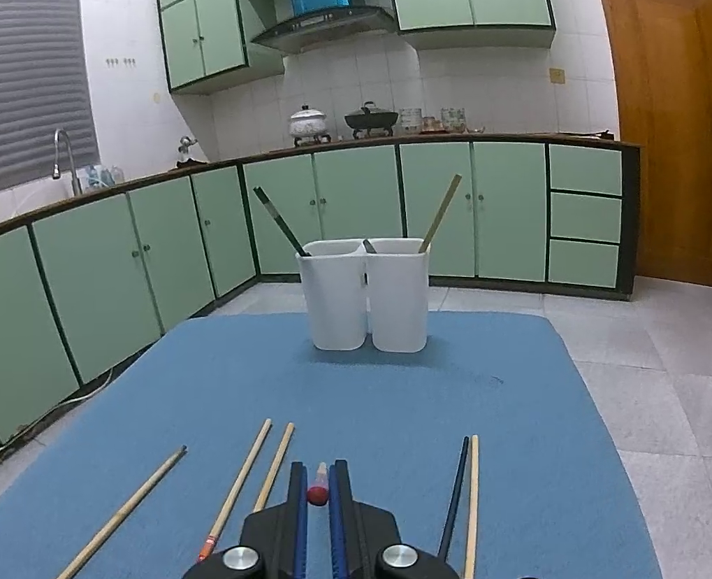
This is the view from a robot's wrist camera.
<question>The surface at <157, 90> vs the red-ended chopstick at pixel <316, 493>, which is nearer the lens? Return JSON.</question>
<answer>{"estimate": "red-ended chopstick at pixel <316, 493>"}</answer>
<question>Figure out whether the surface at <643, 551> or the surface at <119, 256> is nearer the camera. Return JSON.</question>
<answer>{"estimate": "surface at <643, 551>"}</answer>
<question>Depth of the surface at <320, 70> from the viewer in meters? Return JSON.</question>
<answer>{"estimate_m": 2.59}</answer>
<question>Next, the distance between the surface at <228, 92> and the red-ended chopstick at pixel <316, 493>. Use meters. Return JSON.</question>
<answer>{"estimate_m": 3.27}</answer>
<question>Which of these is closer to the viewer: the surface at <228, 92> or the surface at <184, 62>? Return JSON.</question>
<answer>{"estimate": "surface at <184, 62>"}</answer>
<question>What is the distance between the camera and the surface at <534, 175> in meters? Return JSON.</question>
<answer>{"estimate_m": 1.89}</answer>
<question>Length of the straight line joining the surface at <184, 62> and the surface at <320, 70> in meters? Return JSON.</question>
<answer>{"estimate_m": 0.89}</answer>
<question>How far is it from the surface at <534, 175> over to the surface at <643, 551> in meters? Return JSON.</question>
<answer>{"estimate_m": 1.95}</answer>
